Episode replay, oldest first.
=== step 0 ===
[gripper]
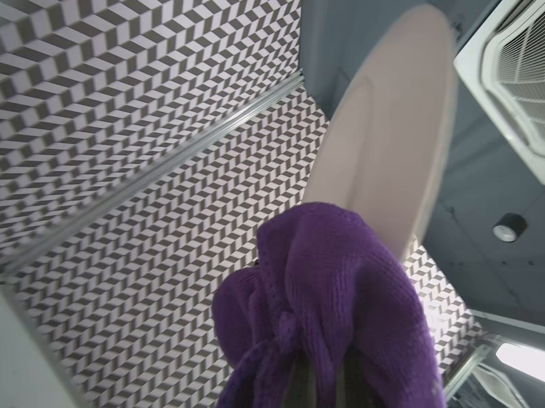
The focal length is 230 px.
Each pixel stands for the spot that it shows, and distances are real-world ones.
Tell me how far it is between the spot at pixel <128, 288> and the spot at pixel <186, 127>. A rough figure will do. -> roughly 44 centimetres
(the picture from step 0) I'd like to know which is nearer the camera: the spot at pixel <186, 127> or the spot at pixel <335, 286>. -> the spot at pixel <335, 286>
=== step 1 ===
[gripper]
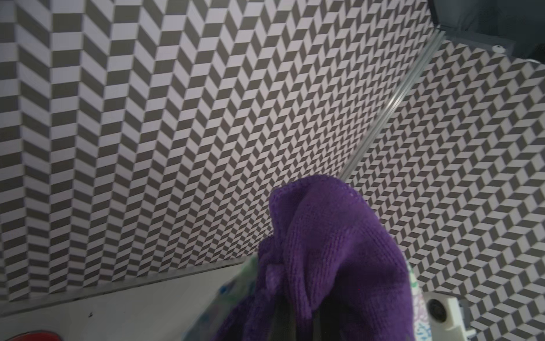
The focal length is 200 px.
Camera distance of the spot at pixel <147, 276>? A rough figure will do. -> roughly 56 centimetres
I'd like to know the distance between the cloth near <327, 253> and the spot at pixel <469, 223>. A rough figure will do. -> roughly 72 centimetres
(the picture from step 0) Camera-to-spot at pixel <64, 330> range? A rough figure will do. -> roughly 65 centimetres
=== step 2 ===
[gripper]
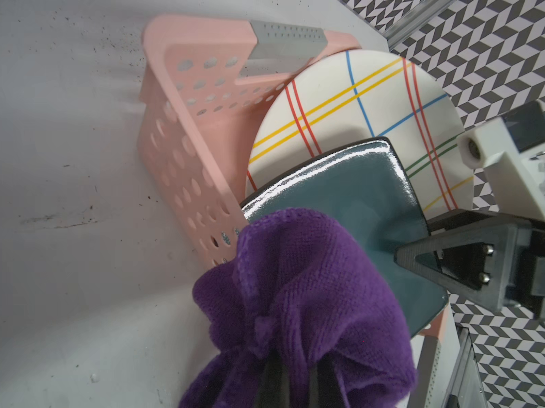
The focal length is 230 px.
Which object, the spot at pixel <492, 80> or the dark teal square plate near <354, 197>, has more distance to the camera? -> the spot at pixel <492, 80>
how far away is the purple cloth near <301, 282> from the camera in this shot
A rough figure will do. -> roughly 7 centimetres
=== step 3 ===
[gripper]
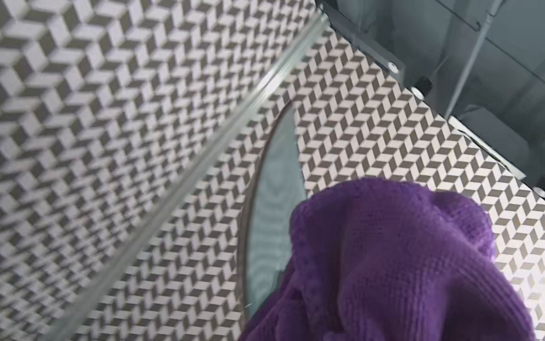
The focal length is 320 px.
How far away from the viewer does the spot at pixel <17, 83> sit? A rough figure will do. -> roughly 49 centimetres
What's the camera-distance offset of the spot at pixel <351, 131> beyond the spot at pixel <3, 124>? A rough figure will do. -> roughly 23 centimetres
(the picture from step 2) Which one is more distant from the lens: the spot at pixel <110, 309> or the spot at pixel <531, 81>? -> the spot at pixel <531, 81>
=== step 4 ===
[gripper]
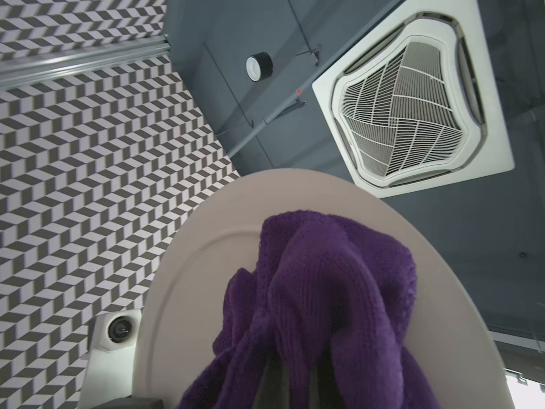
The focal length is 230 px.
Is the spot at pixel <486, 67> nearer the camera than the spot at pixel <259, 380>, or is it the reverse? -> the spot at pixel <259, 380>
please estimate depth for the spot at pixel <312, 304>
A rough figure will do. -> roughly 7 centimetres
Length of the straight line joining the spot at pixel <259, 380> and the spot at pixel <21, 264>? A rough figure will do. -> roughly 66 centimetres
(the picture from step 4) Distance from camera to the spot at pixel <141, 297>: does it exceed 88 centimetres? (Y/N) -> N
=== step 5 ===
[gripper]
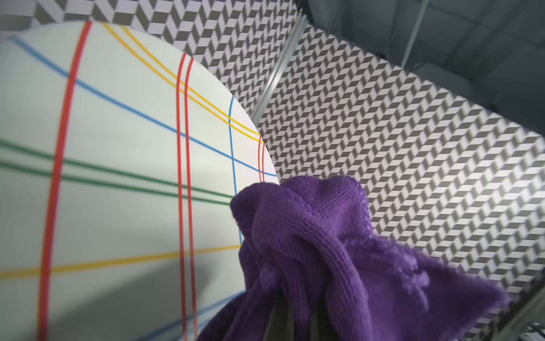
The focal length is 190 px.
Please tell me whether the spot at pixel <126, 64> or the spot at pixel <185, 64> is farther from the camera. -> the spot at pixel <185, 64>
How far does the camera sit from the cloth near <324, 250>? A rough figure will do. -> roughly 7 centimetres
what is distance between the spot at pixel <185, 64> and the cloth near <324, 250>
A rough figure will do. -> roughly 15 centimetres
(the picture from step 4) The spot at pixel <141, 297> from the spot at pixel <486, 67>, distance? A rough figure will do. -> roughly 123 centimetres
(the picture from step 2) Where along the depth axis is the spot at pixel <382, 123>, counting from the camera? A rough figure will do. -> roughly 22 centimetres
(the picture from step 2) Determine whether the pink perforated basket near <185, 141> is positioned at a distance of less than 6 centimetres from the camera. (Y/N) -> N
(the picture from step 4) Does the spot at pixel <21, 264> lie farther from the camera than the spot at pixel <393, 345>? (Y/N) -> Y
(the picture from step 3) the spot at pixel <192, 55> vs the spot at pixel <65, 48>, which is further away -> the spot at pixel <192, 55>
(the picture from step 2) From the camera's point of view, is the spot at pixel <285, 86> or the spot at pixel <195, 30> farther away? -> the spot at pixel <285, 86>
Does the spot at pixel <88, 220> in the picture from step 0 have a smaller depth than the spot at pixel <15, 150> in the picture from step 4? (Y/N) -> N
